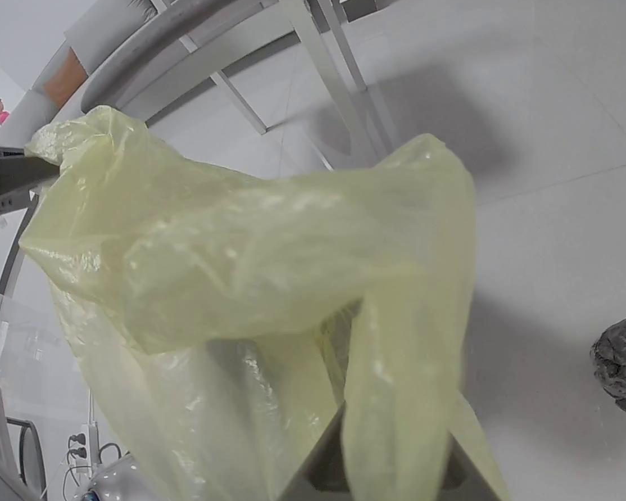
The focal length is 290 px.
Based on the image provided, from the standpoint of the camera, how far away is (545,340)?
0.322 metres

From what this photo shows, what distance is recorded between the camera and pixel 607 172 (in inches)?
13.25

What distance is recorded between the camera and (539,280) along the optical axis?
0.355m

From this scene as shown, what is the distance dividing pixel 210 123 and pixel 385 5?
880mm

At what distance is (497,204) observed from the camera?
43.4 cm

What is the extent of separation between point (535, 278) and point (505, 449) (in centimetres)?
25.8

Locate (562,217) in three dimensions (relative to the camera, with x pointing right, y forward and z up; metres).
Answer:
(0.405, 0.364, 0.050)

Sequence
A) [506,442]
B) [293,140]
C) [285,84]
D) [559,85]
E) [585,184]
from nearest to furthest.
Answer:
[506,442] < [585,184] < [559,85] < [293,140] < [285,84]

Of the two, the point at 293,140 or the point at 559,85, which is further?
the point at 293,140

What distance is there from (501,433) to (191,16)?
65.2cm

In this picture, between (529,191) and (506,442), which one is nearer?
(506,442)

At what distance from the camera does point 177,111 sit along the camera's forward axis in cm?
140.0

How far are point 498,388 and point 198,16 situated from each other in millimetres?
609

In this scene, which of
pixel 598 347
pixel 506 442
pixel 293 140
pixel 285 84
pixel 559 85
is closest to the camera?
pixel 598 347

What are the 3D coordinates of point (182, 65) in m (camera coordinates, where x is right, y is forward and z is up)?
(-0.183, 0.338, 0.236)

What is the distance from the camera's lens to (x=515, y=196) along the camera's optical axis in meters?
0.421

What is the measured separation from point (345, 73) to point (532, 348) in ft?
2.910

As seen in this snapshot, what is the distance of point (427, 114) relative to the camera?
0.594m

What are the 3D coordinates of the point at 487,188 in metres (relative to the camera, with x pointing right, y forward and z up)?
(0.311, 0.455, 0.111)

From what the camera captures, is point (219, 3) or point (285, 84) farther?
point (285, 84)

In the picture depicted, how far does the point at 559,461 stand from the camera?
0.252 m

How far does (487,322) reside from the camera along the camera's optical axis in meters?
0.378

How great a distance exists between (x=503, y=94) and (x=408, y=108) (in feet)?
0.763
